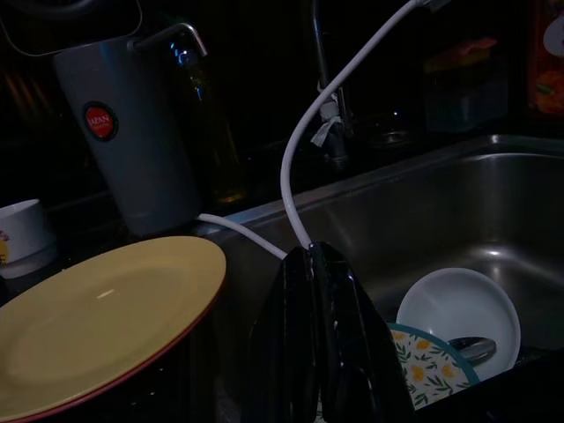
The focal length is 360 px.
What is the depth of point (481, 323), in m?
0.47
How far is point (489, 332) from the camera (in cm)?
45.9
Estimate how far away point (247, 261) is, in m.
0.52
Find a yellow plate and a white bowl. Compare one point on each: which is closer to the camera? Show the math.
Yellow plate: at (86, 328), depth ~ 30.2 cm
White bowl: at (453, 303), depth ~ 51.1 cm
Comparison: 30.2 < 51.1
Answer: yellow plate
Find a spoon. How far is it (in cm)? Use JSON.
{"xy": [477, 350], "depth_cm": 45.1}
